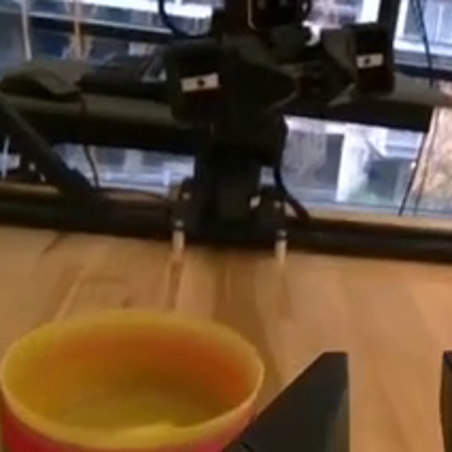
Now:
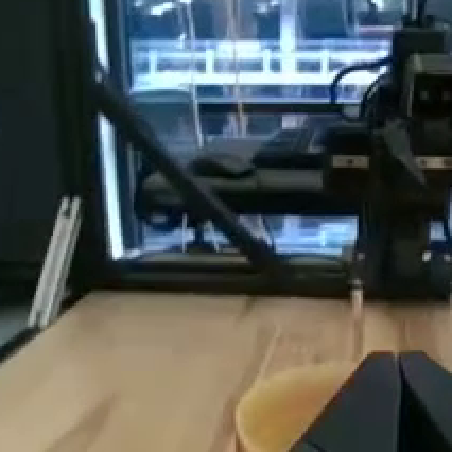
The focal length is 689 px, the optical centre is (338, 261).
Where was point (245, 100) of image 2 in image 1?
[85, 20]
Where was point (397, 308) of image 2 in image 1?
[220, 254]
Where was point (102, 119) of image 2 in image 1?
out of view
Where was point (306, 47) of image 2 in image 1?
out of view
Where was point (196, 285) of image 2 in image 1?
out of view
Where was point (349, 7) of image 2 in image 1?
out of view
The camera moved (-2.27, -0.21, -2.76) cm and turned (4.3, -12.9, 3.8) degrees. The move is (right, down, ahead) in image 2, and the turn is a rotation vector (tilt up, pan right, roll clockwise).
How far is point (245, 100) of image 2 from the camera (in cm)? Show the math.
In image 1: (85, 20)
Lens distortion: small
With the camera's turn undone = (85, 20) rotated by (-4.3, 12.9, -3.8) degrees = (241, 99)
Shift in x = 241 − 245 = -4 px, too small to triangulate
Depth ≈ 370.2 cm
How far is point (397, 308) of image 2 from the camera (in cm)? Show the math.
In image 1: (220, 254)
Lens distortion: small
With the camera's turn undone = (220, 254) rotated by (-4.3, 12.9, -3.8) degrees = (378, 308)
Shift in x = 378 − 397 = -19 px
Pixels from centre = 378 − 338 = 40 px
Depth = (focal length × move right − pixels from centre × move ahead) ÷ shift = (689 × (-2.27) − 40 × (-2.76)) ÷ (-19) = (-1564.03 − (-110.4)) ÷ (-19) = -1453.63 ÷ (-19) = 76.5 cm
